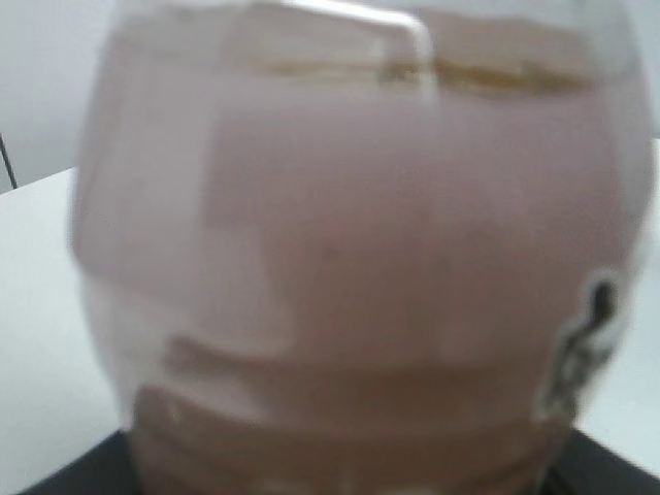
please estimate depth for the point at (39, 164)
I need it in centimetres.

43.0

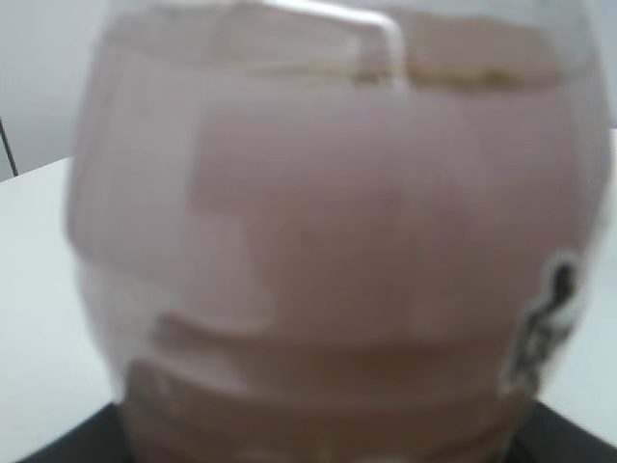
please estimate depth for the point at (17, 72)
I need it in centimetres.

40.2

